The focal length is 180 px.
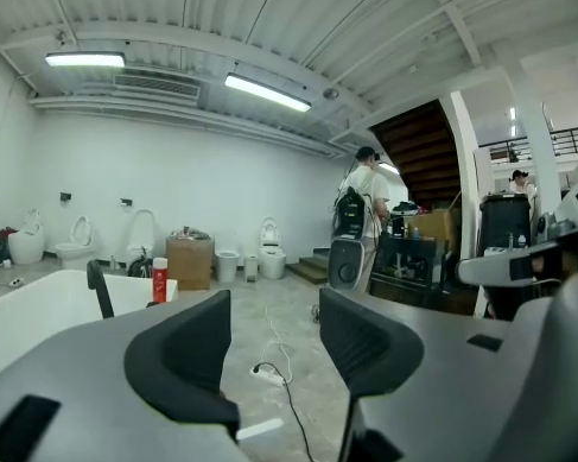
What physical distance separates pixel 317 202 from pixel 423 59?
392.8 cm

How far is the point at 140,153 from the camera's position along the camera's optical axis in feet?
9.173

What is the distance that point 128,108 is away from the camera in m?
2.231

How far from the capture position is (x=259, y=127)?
3.425 metres

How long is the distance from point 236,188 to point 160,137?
203.5 centimetres

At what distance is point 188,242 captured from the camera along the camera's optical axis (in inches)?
98.48

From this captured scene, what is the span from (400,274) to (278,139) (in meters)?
3.766

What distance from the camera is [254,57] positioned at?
1796 millimetres

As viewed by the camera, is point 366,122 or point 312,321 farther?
point 366,122

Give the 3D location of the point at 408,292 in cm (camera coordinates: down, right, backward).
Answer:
(92.8, 170.5, -232.2)

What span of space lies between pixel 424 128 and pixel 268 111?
11.595ft

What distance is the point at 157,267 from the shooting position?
2.600 ft

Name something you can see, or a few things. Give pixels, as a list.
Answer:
- cable (287,388)
- wand (100,291)

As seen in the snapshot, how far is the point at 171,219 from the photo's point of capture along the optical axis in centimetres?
322.9

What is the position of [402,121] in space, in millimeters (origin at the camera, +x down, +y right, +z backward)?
(-2305, 2561, -3138)

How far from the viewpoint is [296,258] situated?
4.584 meters

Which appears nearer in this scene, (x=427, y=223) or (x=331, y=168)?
(x=427, y=223)
